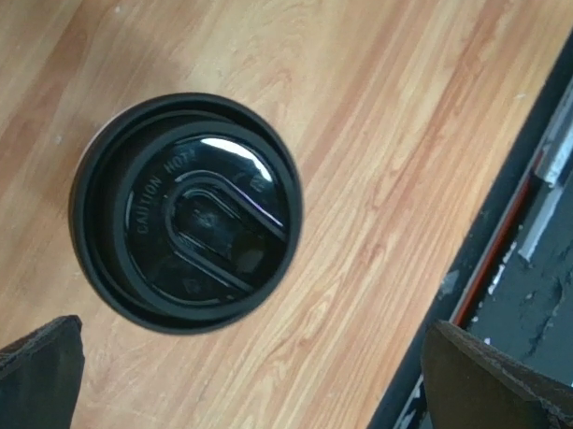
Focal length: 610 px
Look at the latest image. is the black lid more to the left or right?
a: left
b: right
a
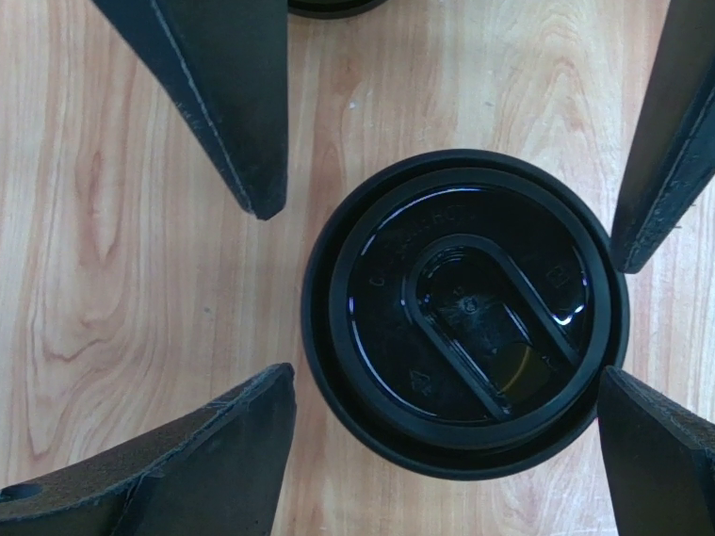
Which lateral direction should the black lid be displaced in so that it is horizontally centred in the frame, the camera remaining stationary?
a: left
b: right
a
